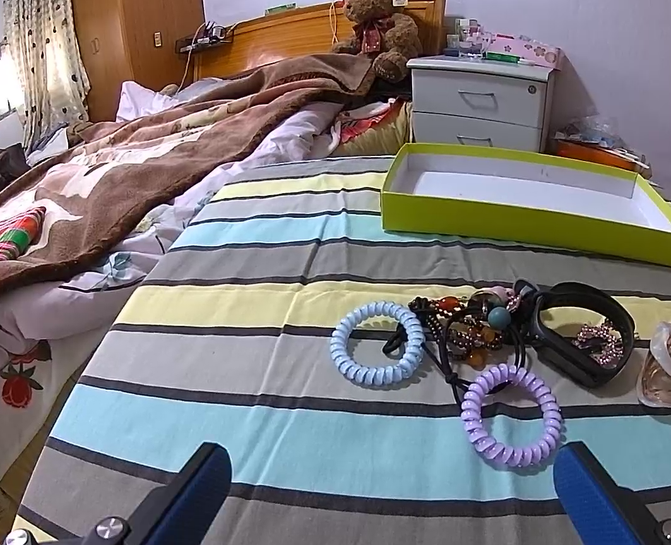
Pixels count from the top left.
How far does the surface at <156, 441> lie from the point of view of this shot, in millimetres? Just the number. 177
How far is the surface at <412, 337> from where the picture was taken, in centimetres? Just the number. 20.1
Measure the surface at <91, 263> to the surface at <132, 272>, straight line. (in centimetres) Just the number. 7.1
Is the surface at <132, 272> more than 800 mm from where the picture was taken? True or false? false
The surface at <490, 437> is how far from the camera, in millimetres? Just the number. 145
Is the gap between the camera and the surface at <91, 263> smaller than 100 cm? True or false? true
